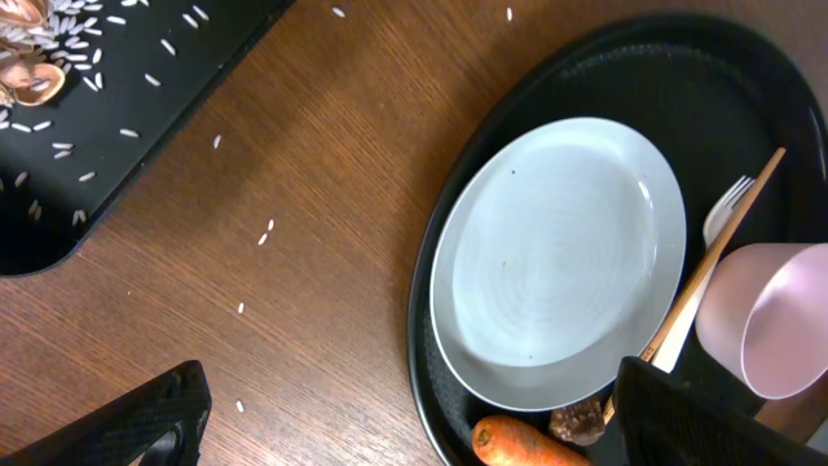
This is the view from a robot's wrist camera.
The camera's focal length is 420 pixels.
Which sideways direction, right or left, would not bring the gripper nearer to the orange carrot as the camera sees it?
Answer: left
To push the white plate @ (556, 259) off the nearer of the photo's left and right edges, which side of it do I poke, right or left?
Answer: left
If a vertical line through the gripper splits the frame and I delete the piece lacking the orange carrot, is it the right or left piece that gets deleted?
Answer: left
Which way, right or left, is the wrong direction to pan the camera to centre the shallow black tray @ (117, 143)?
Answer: right
